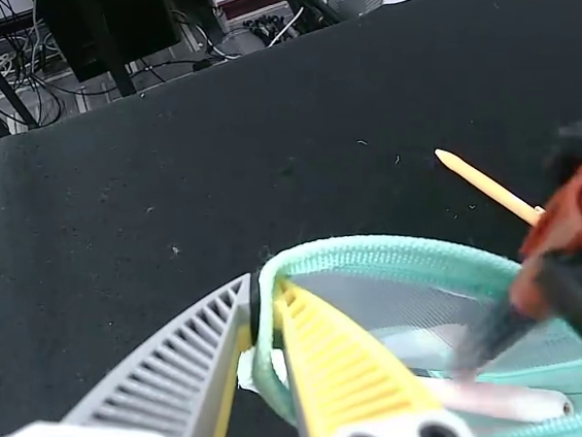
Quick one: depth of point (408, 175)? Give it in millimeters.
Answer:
I'd estimate 356 millimeters.
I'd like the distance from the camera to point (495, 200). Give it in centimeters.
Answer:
It's about 34.2 centimeters away.
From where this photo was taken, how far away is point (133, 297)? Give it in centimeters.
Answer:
33.4 centimeters from the camera.
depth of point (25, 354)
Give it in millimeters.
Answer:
Somewhere near 321 millimeters.
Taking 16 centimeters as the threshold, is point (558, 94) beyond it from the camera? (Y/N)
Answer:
Y
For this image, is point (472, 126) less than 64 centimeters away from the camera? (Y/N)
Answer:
Y
